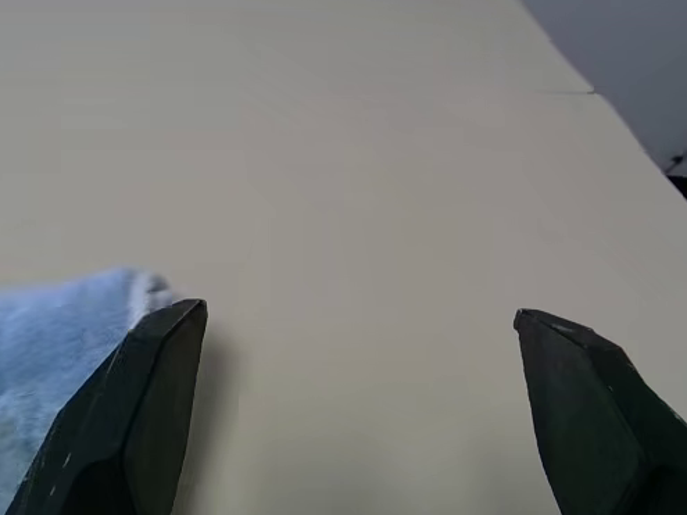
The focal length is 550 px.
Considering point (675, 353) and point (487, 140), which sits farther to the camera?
point (487, 140)

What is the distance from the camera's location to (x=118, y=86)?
35.3cm

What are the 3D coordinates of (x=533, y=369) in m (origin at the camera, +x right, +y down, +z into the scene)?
(0.040, 0.024, 0.115)

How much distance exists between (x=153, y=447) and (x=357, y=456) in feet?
0.372

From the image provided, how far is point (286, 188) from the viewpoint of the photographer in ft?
0.942

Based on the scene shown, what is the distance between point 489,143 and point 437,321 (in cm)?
14.3

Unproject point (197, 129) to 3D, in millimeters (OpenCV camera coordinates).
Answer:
(-86, -75, 322)

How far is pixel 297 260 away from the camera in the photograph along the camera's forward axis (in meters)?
0.251

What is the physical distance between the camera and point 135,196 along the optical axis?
27.2 centimetres

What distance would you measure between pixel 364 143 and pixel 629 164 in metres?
0.157

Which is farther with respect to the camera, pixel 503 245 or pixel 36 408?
pixel 503 245

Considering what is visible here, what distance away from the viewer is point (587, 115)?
0.367 metres

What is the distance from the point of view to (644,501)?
0.262ft

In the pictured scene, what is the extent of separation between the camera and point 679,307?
25.1 cm

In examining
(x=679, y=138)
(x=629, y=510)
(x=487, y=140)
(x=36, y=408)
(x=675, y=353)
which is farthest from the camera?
(x=679, y=138)

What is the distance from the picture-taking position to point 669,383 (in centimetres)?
22.0

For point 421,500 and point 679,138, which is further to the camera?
point 679,138

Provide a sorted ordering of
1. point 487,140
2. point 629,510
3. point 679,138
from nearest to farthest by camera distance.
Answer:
point 629,510, point 487,140, point 679,138

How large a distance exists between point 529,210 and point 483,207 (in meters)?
0.024

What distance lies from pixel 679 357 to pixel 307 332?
0.155 meters

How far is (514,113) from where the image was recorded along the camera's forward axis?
0.359 meters

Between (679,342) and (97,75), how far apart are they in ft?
1.206

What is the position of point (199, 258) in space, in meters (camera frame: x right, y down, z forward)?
(-0.065, 0.001, 0.245)
